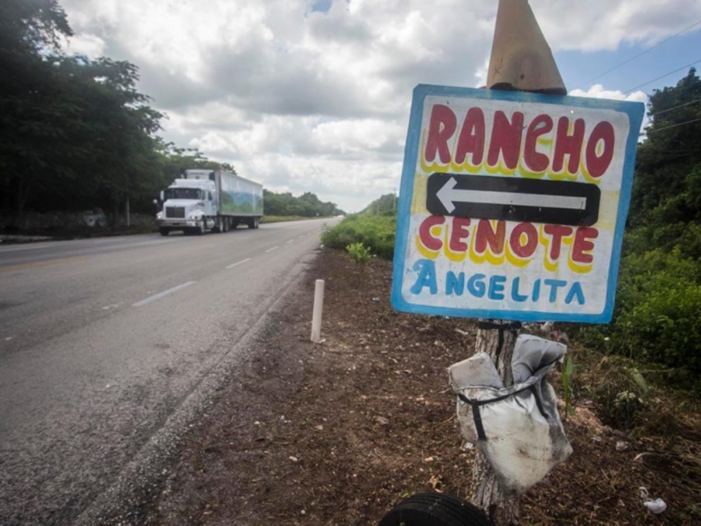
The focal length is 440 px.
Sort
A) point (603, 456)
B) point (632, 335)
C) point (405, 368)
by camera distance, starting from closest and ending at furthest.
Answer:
1. point (603, 456)
2. point (405, 368)
3. point (632, 335)

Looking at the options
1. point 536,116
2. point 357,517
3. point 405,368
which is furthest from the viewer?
point 405,368

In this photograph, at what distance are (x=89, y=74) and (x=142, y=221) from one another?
15.0m

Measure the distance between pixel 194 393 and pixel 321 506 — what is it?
1834mm

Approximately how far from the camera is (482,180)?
4.76 feet

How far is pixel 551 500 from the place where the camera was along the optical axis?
2.51 m

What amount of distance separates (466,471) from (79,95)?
26.8 m

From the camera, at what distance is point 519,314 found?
1.52m

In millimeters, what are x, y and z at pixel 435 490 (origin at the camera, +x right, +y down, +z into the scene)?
(496, 1336, 2568)

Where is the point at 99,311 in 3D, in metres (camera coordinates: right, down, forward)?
(-3.75, 0.72, 6.53)

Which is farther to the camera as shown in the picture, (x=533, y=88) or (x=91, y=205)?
(x=91, y=205)

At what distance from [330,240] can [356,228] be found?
123 cm

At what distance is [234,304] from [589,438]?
5.65 metres

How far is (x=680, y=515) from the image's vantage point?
8.16 ft

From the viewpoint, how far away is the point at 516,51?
149 centimetres

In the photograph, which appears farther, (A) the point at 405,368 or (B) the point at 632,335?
(B) the point at 632,335

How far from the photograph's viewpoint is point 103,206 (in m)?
32.1

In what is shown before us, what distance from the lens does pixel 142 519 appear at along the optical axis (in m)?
2.22

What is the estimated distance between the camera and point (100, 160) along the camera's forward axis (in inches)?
968

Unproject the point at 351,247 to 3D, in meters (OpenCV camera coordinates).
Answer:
(0.03, -0.42, 11.73)

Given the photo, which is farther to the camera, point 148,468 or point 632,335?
point 632,335

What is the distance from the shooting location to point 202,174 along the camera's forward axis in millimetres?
28328

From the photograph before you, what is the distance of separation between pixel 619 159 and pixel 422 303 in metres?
0.82
